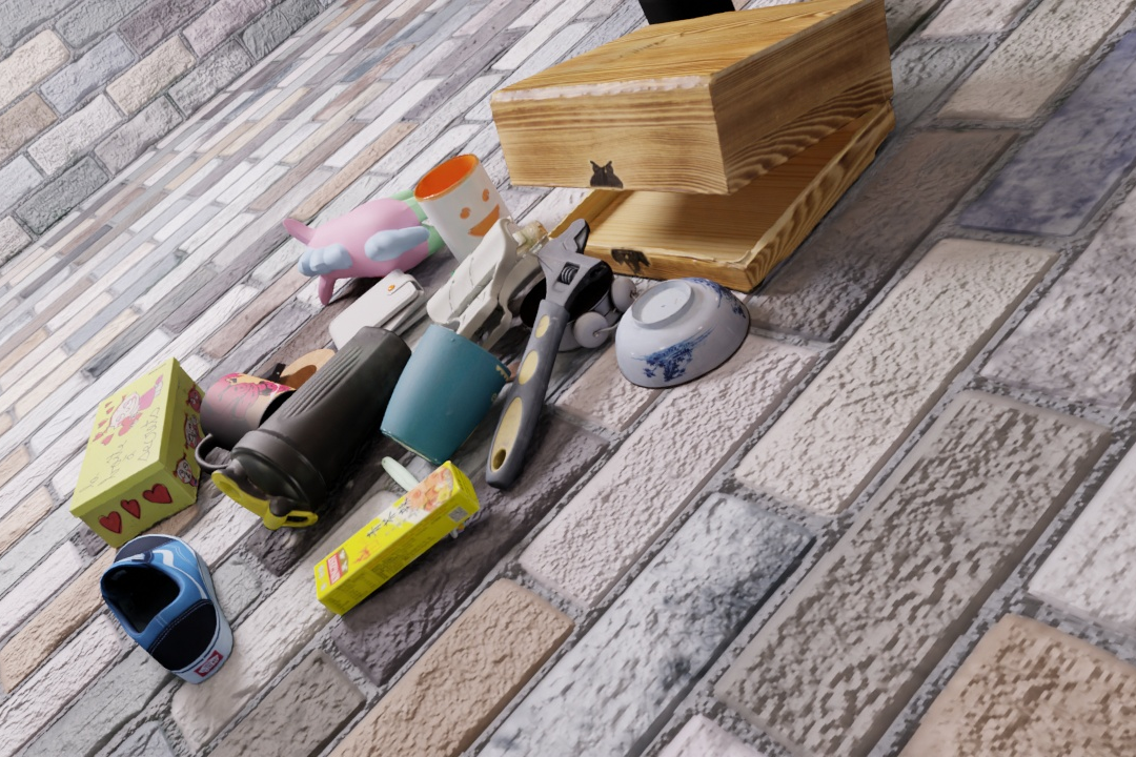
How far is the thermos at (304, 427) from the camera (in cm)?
92.4
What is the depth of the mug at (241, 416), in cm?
97.7
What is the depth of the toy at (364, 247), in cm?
117.3
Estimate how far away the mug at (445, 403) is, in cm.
85.9
